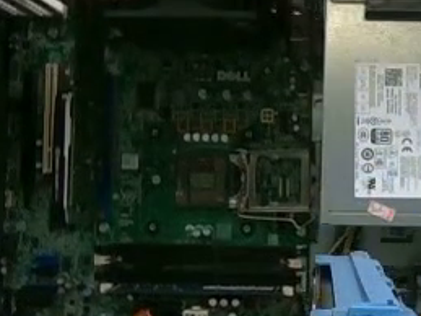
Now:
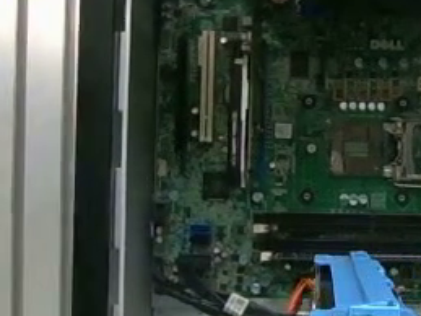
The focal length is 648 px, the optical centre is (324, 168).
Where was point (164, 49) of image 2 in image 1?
[13, 81]
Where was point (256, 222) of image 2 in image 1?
[96, 253]
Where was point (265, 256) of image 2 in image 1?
[105, 288]
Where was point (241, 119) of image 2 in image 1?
[64, 155]
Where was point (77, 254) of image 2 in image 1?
out of view
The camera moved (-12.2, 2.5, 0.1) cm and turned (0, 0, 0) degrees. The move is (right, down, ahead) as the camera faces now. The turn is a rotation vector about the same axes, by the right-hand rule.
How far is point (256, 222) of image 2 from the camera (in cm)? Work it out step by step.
Same point in image 1: (96, 253)
Lens distortion: small
Corrected for the turn = (96, 253) rotated by (0, 0, 0) degrees = (96, 253)
Parallax in x = 96 − 256 = -160 px
Pixels from centre = 96 − 324 = -228 px
Depth = (focal length × move right − pixels from centre × move ahead) / parallax = (648 × (-12.2) − (-228) × 0.1) / (-160) = (-7905.6 − (-22.8)) / (-160) = -7882.8 / (-160) = 49.3 cm
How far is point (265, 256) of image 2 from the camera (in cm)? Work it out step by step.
Same point in image 1: (105, 288)
Lens distortion: small
Corrected for the turn = (105, 288) rotated by (0, 0, 0) degrees = (105, 288)
Parallax in x = 105 − 265 = -160 px
Pixels from centre = 105 − 324 = -219 px
Depth = (focal length × move right − pixels from centre × move ahead) / parallax = (648 × (-12.2) − (-219) × 0.1) / (-160) = (-7905.6 − (-21.9)) / (-160) = -7883.7 / (-160) = 49.3 cm
